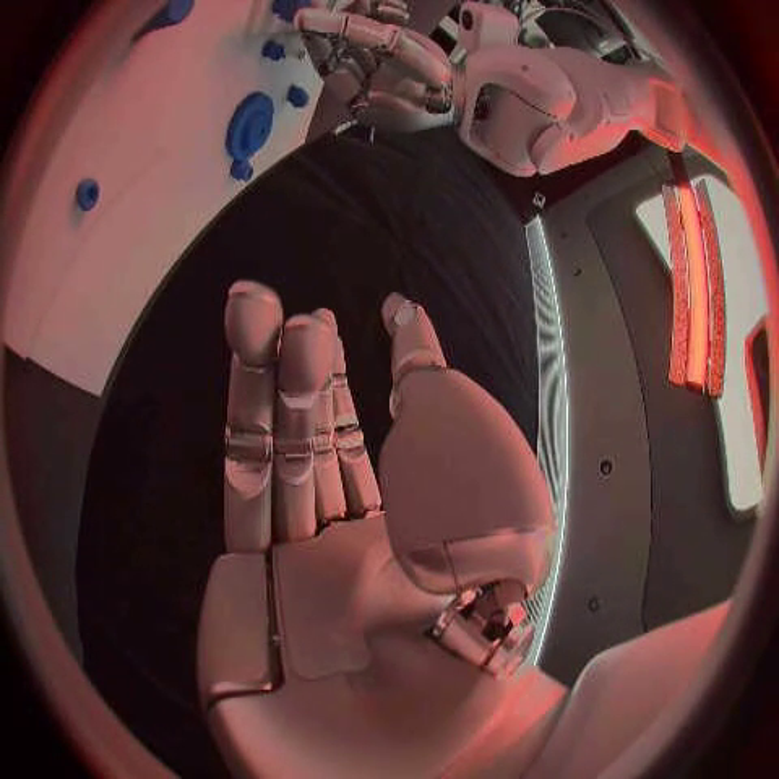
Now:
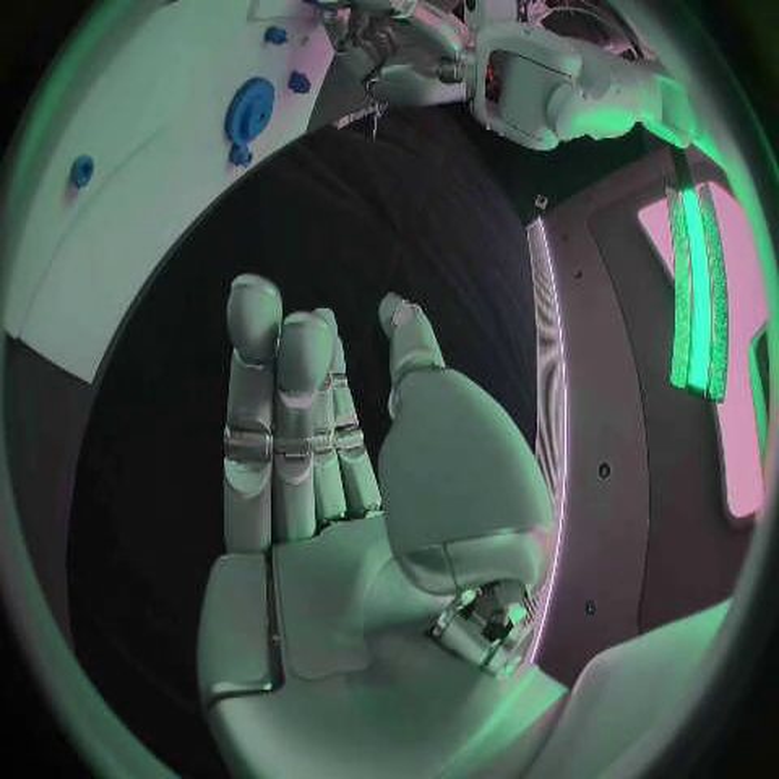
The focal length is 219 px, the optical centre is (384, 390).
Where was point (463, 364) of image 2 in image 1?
[464, 363]
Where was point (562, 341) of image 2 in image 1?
[562, 340]
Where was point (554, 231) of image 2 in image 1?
[552, 229]
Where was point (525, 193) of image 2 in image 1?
[523, 192]
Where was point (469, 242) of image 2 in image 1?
[468, 244]
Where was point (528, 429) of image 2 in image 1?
[529, 428]
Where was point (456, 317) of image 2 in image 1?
[456, 318]
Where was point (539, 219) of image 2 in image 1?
[538, 218]
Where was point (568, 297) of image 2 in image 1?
[568, 296]
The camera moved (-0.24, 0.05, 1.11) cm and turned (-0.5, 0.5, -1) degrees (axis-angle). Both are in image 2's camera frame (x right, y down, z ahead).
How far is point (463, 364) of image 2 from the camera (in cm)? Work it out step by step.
In image 1: (464, 363)
Lens distortion: small
Corrected for the turn = (464, 363) rotated by (0.5, -0.5, 1) degrees = (462, 363)
Disparity in x = 462 - 463 = -1 px, too small to triangulate
Depth by eye: about 100.4 cm
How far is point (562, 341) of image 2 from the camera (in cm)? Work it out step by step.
In image 1: (562, 340)
Lens distortion: too large to triangulate
Depth by eye: about 166.9 cm
